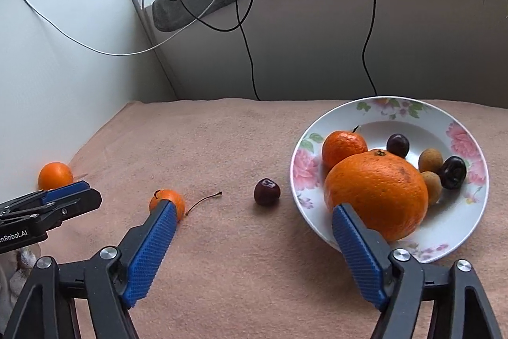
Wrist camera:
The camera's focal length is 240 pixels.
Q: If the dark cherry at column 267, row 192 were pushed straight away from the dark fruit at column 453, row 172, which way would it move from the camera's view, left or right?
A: left
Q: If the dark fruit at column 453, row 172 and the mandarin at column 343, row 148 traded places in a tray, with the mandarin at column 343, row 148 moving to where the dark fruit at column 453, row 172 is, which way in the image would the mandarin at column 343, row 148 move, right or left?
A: right
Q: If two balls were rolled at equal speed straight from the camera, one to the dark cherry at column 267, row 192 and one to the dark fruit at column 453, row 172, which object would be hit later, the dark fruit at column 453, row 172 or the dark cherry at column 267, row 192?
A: the dark cherry
